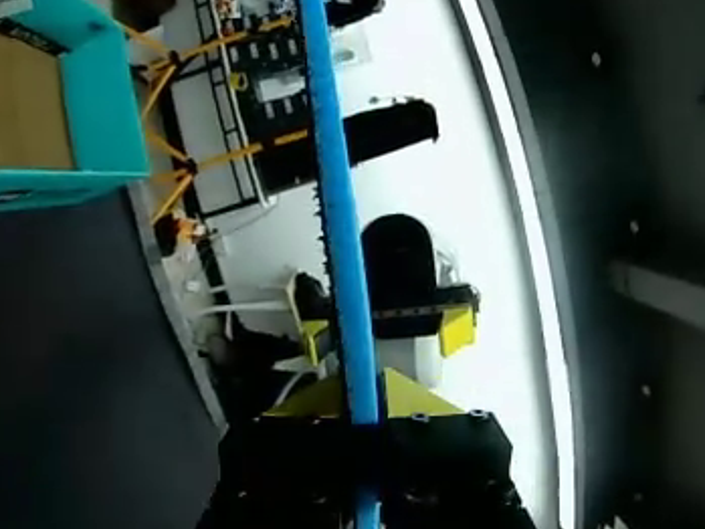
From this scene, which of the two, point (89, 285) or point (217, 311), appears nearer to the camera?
point (89, 285)

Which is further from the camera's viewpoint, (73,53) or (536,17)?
(536,17)

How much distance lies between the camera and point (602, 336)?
3.080 m

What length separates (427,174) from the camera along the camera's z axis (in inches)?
125.36

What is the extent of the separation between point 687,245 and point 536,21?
1989 mm

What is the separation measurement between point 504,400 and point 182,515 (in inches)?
136.23

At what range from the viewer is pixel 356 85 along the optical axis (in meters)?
3.022

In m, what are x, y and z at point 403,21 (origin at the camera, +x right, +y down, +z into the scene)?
(0.393, -1.907, 2.954)

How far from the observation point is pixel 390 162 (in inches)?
123.98

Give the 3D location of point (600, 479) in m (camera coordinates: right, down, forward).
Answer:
(2.460, 2.292, 3.417)

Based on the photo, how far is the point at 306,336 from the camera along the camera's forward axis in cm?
265.8

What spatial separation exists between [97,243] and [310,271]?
260.5 centimetres

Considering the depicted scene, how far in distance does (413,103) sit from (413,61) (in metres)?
1.110

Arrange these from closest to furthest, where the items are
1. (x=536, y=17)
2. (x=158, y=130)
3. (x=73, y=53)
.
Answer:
(x=73, y=53), (x=536, y=17), (x=158, y=130)

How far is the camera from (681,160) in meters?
2.072

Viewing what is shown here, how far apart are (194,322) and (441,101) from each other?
2.468 metres

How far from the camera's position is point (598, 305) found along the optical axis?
3028mm

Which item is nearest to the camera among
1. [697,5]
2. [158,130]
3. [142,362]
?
[142,362]

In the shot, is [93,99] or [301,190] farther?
[301,190]

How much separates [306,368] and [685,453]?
3304 mm

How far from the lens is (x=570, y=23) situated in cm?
257.3

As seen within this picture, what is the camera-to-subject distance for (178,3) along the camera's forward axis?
2876mm

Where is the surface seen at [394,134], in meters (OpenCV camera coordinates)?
(0.223, -0.683, 2.165)
